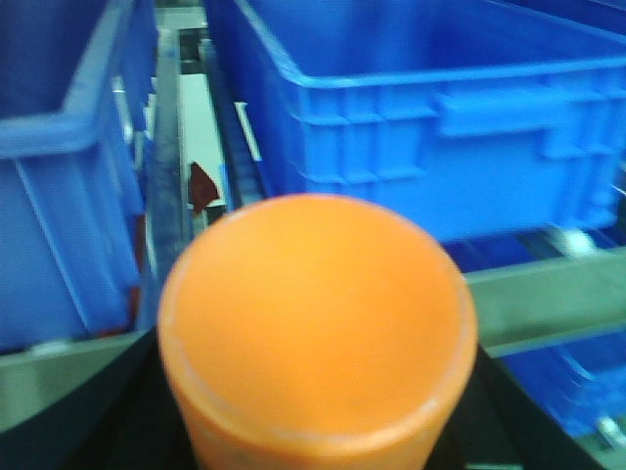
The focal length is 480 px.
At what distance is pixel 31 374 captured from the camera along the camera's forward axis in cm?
36.1

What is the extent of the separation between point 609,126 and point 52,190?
0.419 meters

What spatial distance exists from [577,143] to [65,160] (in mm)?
379

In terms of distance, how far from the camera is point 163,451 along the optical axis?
0.254 ft

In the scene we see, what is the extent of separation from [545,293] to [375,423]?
1.450ft

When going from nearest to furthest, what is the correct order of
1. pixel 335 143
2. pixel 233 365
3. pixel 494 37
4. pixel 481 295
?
pixel 233 365 < pixel 335 143 < pixel 481 295 < pixel 494 37

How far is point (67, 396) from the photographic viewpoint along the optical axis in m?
0.079

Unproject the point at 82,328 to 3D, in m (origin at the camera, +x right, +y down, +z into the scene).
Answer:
(-0.150, 0.079, 0.337)

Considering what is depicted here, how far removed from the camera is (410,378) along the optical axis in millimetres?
70

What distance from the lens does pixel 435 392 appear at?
67 mm

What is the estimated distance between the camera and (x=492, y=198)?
40.7cm

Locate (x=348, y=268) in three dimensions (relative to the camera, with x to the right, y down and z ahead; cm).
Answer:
(0.8, 1.0, 8.4)

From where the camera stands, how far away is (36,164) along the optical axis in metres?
0.253

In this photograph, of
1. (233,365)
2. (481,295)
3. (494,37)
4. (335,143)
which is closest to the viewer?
(233,365)

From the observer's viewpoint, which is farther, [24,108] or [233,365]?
[24,108]

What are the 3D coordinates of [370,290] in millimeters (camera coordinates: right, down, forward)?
(12, 13, 80)

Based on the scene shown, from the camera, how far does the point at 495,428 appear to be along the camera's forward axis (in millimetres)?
76

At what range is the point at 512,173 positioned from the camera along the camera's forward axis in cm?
39.4

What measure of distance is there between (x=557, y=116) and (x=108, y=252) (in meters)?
0.354

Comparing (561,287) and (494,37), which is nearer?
(561,287)

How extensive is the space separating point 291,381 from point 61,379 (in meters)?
0.360

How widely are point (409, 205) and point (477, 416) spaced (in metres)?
0.323

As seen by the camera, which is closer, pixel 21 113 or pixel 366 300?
pixel 366 300
